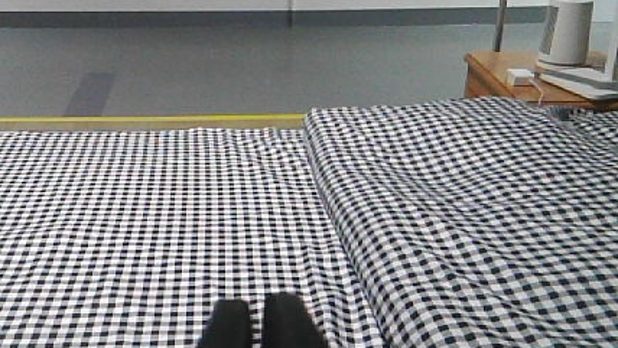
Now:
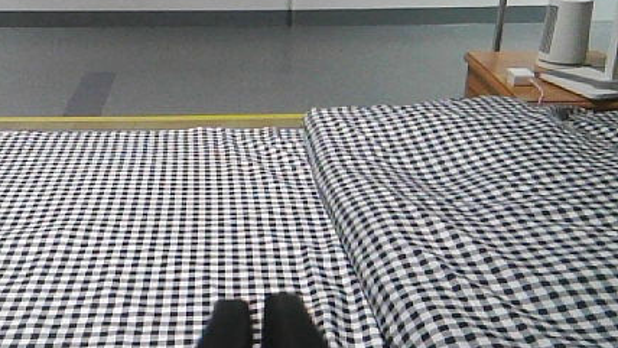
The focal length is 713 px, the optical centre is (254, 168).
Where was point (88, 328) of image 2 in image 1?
[89, 328]
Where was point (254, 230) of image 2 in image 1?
[255, 230]
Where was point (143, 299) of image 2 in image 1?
[144, 299]
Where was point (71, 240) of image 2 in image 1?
[71, 240]
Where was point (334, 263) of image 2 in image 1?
[334, 263]
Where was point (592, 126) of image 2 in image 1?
[592, 126]
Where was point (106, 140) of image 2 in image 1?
[106, 141]
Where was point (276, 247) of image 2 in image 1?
[276, 247]
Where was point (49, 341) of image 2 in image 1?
[50, 341]
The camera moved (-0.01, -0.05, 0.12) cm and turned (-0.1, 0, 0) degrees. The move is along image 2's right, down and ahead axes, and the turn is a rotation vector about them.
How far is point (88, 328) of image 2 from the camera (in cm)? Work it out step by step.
Match in image 1: (89, 328)
Lens distortion: small
Without the rotation = (89, 328) rotated by (0.1, 0, 0) degrees = (89, 327)
Disparity in x = 89 - 88 = 1 px, too small to triangulate
Depth ≈ 87.8 cm
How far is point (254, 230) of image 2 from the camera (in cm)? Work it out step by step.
Match in image 1: (255, 230)
Lens distortion: small
Without the rotation = (255, 230) rotated by (0.1, 0, 0) degrees = (255, 229)
Disparity in x = 255 - 254 = 1 px, too small to triangulate
Depth ≈ 110.1 cm
